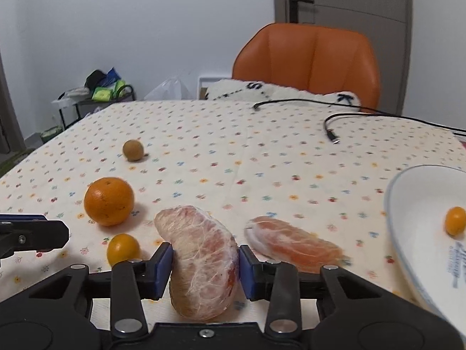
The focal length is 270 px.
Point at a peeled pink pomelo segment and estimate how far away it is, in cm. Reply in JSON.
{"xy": [203, 279], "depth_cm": 11.7}
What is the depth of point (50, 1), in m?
1.520
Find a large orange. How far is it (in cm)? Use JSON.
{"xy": [109, 199], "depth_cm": 19.8}
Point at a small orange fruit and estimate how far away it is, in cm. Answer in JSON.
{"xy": [123, 247], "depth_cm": 16.5}
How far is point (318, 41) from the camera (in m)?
0.704
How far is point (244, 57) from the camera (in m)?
0.788
